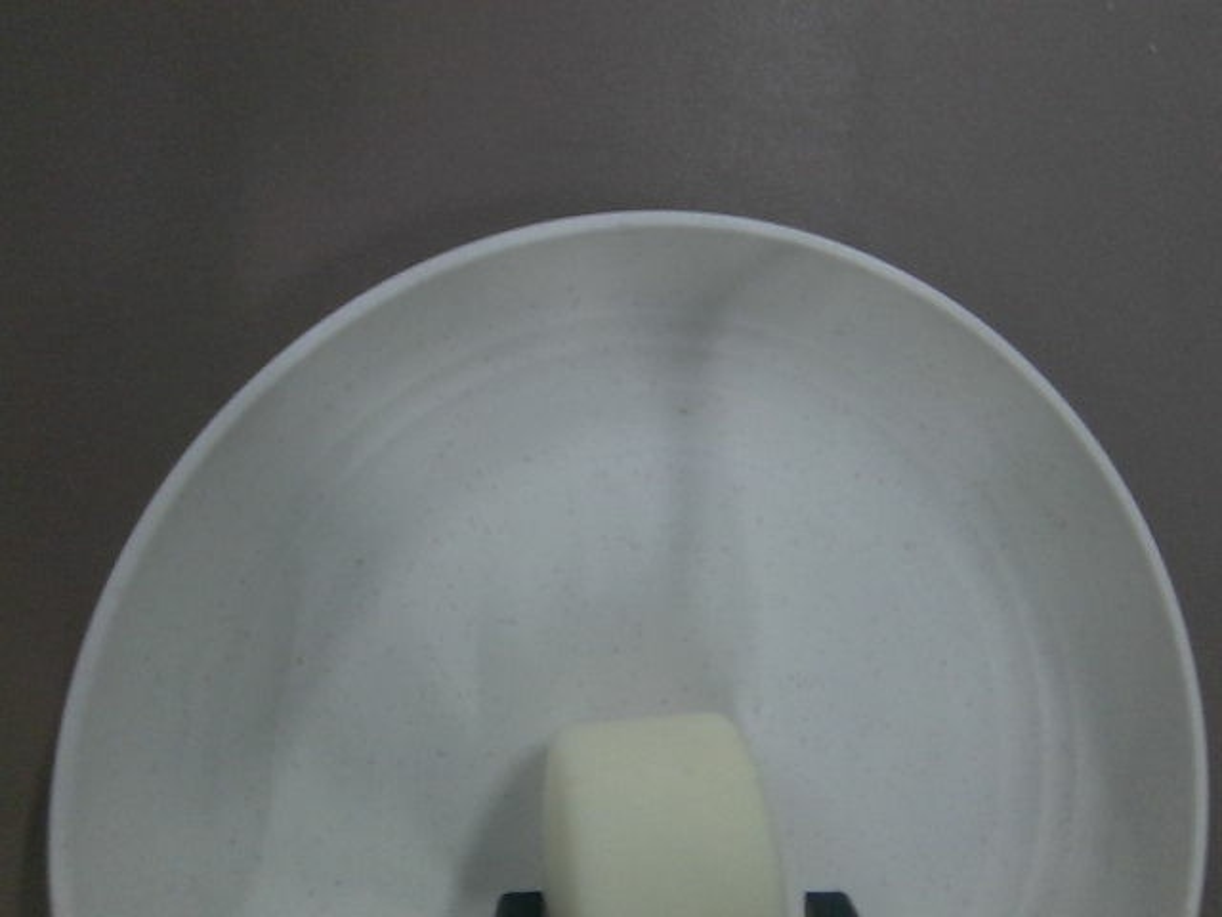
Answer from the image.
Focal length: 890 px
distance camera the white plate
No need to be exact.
7 in from the camera.
